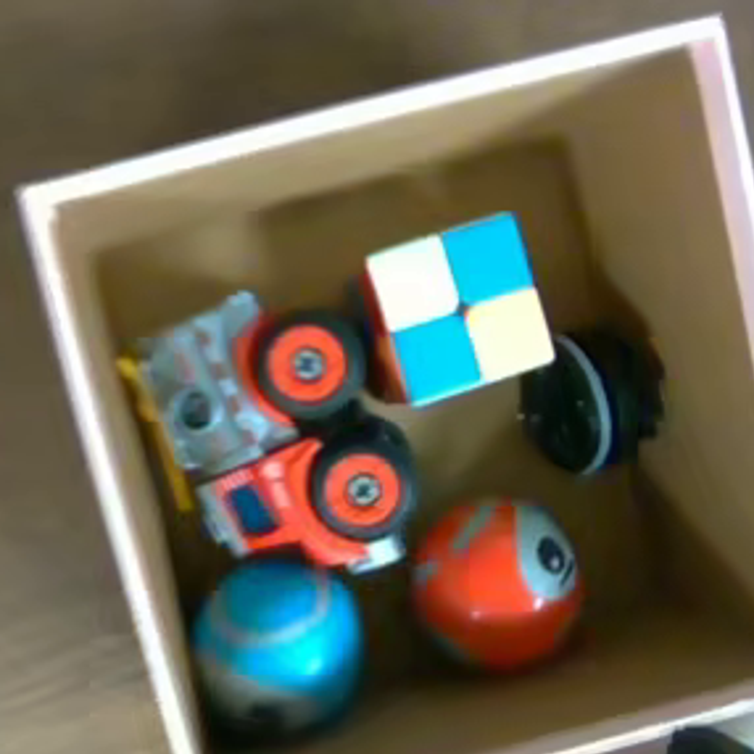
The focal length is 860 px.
1. Between the coloured cube at pixel [507, 320] and the orange ball, which one is actually bigger?
The orange ball.
2. In this photo, would you say the orange ball is down or up from the coloured cube at pixel [507, 320]?
Down.
